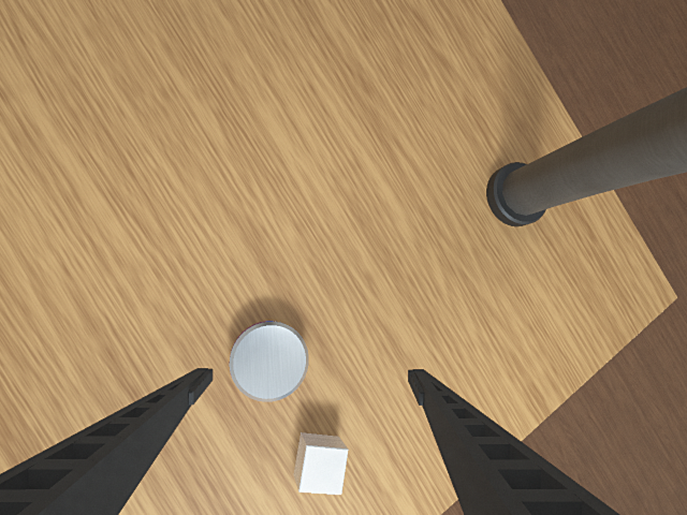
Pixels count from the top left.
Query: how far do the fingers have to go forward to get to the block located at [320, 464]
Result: approx. 23.8 centimetres
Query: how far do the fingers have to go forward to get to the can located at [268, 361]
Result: approx. 25.9 centimetres
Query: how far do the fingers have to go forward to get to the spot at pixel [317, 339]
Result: approx. 31.0 centimetres
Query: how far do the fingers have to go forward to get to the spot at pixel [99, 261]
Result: approx. 27.5 centimetres
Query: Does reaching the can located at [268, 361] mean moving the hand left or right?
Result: left
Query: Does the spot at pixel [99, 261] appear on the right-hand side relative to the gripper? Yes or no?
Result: no
